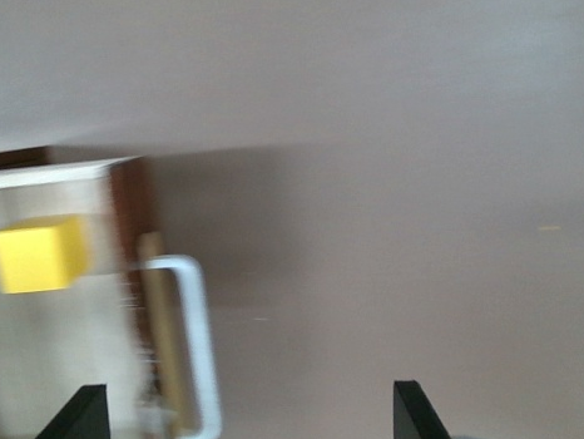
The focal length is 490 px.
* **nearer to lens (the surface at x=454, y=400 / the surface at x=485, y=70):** surface at x=485, y=70
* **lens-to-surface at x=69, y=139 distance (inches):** 20.2
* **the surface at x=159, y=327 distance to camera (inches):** 14.8
